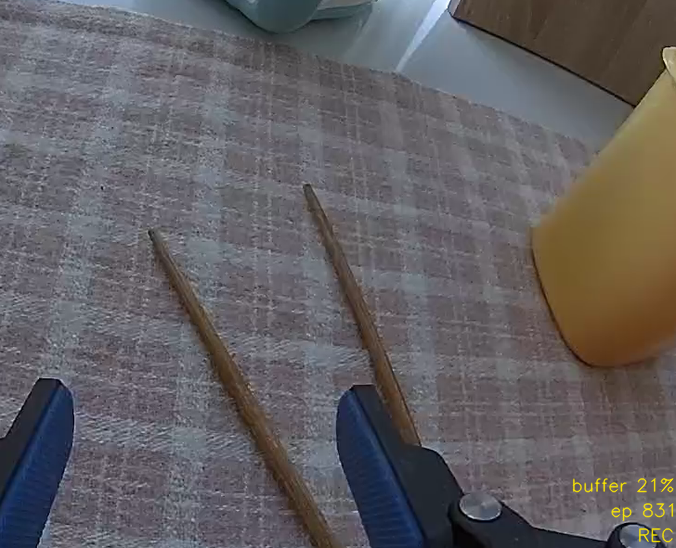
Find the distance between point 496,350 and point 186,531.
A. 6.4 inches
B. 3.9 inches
A.
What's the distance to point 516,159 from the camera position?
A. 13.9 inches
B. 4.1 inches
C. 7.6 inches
A.
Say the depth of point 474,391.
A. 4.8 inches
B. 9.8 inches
B.
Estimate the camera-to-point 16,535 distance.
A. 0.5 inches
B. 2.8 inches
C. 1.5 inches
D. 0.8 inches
B.
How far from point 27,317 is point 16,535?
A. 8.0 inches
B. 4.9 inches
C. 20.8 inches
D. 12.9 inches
B.
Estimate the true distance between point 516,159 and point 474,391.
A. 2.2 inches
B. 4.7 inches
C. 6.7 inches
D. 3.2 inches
C.
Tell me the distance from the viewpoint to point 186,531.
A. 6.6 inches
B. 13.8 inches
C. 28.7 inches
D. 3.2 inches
A.
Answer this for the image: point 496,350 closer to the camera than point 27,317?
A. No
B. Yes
A.
